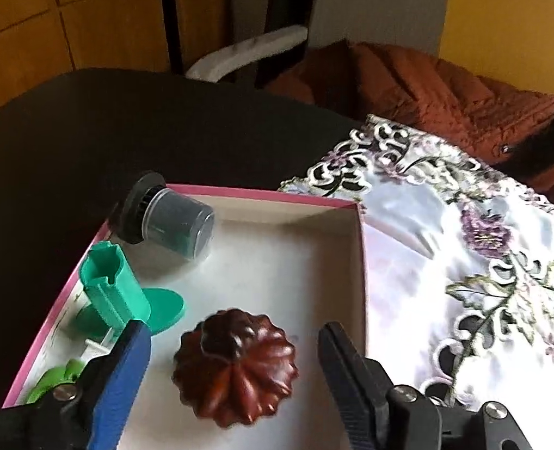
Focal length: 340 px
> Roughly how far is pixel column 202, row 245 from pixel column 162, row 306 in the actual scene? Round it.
It's about 5 cm.
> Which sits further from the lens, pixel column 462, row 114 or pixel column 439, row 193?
It's pixel column 462, row 114.
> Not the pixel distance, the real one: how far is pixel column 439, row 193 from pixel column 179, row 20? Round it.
About 111 cm, straight-line.
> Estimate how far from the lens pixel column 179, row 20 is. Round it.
That's 100 cm.
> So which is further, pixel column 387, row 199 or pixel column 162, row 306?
It would be pixel column 387, row 199.
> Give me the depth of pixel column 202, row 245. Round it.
About 23 cm from the camera.
